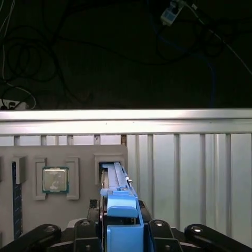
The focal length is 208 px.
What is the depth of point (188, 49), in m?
1.16
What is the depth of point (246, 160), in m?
0.32
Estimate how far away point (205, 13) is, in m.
1.15
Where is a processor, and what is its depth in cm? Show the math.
Pixel: (55, 180)
Edge pixels: (42, 180), (68, 180)
Span in the image = 68 - 42 = 26 px
Actual span ≈ 3.6 cm
Distance = focal length · actual span / span in the image = 208 · 3.6 / 26 = 28.8 cm
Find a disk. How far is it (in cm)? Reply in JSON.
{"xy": [115, 175], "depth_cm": 20.2}
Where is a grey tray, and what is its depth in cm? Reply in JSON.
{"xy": [81, 154], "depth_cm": 30.2}
